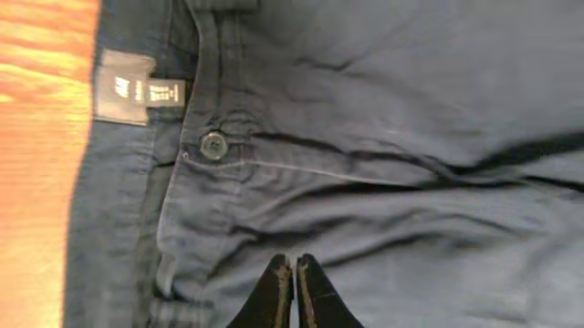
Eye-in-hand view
What is the distance between the camera and point (225, 31)?
(A) 396 mm
(B) 191 mm
Answer:
B
Can you tell how far point (257, 145) is from the camera?
(A) 197 mm
(B) 122 mm
Answer:
A
What depth does the camera see point (536, 200) at?
(A) 128 mm
(B) 251 mm
(C) 971 mm
(D) 494 mm
Answer:
B
